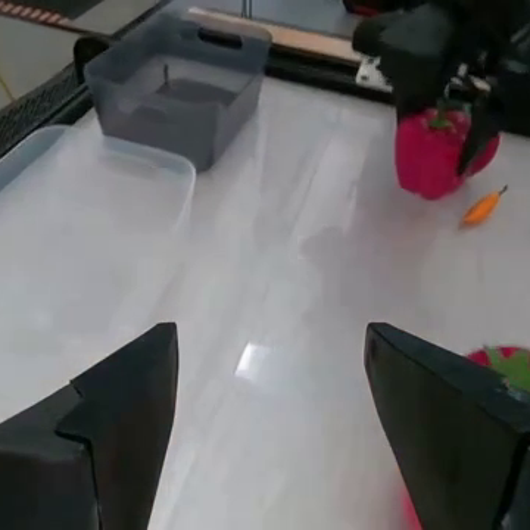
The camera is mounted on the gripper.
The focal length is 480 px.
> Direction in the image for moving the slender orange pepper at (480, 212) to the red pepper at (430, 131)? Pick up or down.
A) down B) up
B)
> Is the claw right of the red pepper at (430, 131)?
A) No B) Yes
A)
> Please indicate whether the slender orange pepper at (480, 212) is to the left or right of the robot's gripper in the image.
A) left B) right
B)
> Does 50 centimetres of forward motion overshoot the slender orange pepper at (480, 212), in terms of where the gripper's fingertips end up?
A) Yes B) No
A)
